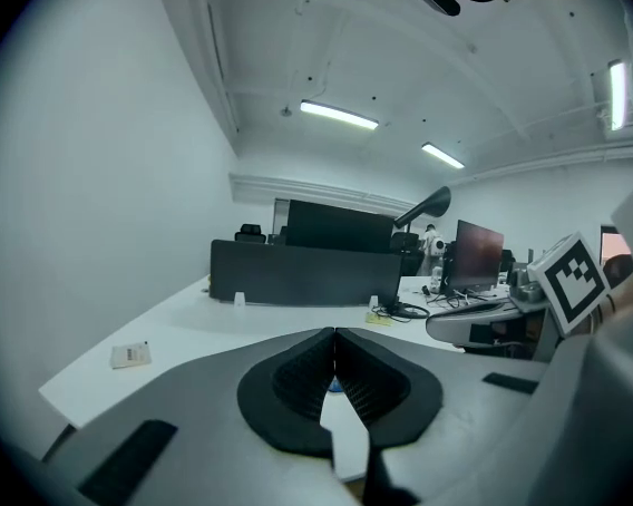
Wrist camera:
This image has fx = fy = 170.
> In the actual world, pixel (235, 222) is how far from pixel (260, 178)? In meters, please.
1.09
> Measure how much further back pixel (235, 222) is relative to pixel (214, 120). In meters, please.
1.68
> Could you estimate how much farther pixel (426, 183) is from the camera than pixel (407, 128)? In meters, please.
1.21
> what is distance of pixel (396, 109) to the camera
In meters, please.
2.17
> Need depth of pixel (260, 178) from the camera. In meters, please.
3.01
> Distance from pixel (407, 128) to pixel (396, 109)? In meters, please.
0.56
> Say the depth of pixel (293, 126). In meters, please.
3.00
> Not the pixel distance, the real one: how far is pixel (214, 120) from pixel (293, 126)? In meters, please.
1.76
